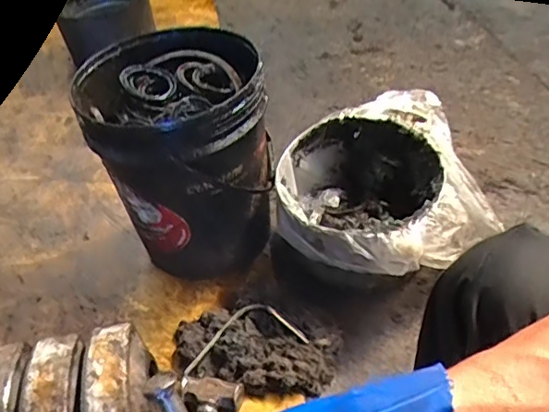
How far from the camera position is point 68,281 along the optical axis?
1.11m

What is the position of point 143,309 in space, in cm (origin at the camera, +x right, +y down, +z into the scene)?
(-25.6, 20.4, 104.6)

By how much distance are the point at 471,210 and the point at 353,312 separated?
0.34 metres

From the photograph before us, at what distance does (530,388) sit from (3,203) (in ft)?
4.20

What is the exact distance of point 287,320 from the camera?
0.95m

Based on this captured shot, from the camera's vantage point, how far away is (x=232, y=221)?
3.295ft

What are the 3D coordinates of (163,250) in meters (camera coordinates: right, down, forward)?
(-0.219, 0.088, 1.051)

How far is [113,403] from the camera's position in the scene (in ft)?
2.30

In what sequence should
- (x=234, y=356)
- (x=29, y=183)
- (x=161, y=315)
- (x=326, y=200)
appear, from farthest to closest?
1. (x=29, y=183)
2. (x=326, y=200)
3. (x=161, y=315)
4. (x=234, y=356)

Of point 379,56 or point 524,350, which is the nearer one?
point 524,350

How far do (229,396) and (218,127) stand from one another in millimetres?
428

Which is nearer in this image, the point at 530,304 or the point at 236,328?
the point at 530,304

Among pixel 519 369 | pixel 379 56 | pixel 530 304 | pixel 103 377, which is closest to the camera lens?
pixel 519 369

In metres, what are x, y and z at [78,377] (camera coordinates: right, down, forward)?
(-0.269, 0.235, 0.731)

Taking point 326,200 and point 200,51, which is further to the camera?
point 326,200

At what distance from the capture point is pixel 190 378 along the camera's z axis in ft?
2.88

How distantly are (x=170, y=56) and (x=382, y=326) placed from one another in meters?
0.64

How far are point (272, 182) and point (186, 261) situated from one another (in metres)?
0.23

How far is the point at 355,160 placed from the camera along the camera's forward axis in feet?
4.03

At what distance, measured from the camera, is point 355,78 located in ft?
6.55

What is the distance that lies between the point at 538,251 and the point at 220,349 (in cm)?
61.5

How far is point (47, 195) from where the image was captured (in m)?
1.30

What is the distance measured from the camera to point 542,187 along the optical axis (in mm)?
1570
